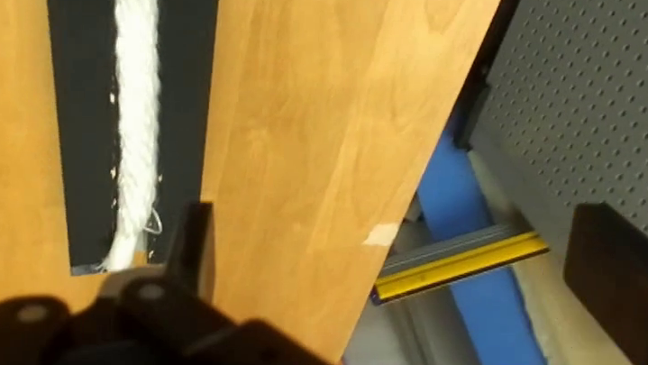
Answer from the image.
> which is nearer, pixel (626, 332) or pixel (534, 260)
pixel (626, 332)
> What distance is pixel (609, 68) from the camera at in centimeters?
97.6
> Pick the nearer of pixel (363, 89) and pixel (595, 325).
pixel (363, 89)
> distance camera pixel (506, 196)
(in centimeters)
121.9
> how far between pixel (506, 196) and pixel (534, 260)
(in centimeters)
12.3
